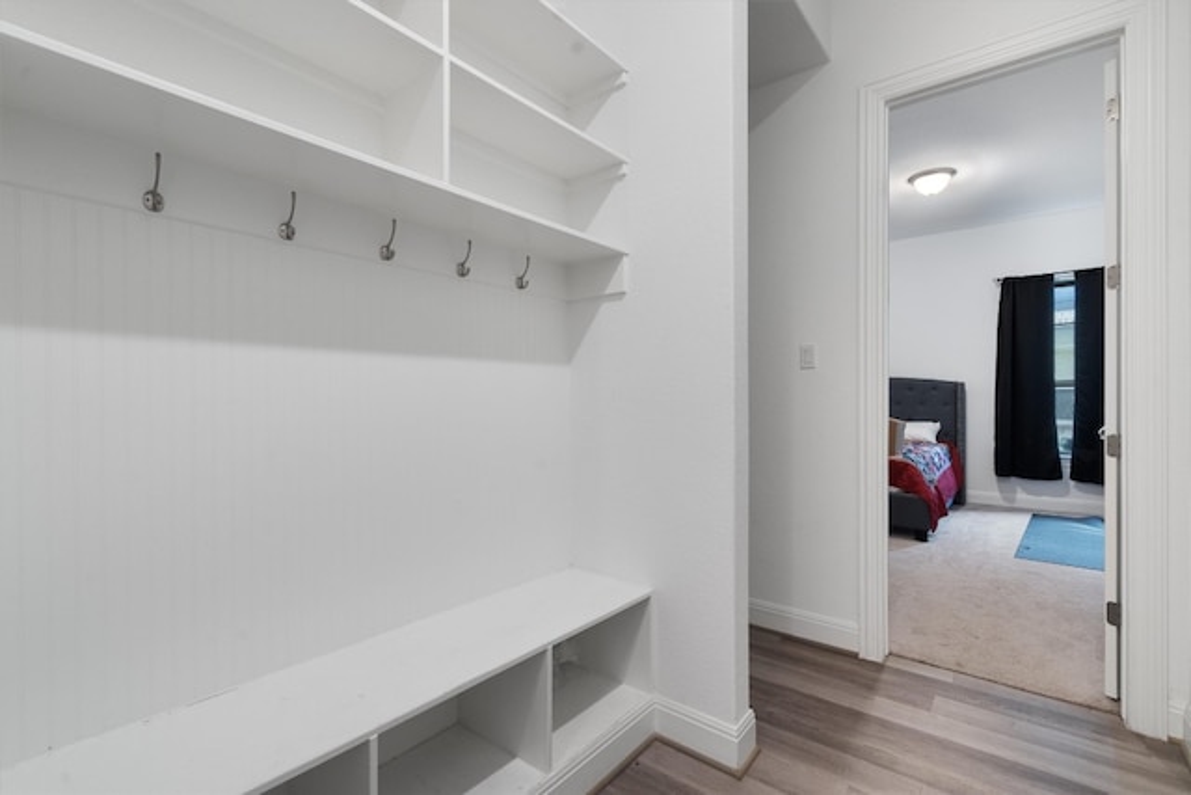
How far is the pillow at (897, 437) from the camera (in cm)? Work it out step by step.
Opposite edges: (892, 417), (891, 457)
Physical span ≈ 30.8 cm
Span in pixels = √((892 - 891)² + (457 - 417)²) = 40 px
Focal length ≈ 540 px
Depth = focal length × physical span / span in pixels = 540 × 30.8 / 40 = 415.8 cm
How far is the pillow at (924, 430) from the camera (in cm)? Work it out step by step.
Opposite edges: (904, 428), (940, 430)
Physical span ≈ 32.9 cm
Span in pixels = √((940 - 904)² + (430 - 428)²) = 36 px
Depth = focal length × physical span / span in pixels = 540 × 32.9 / 36 = 493.5 cm
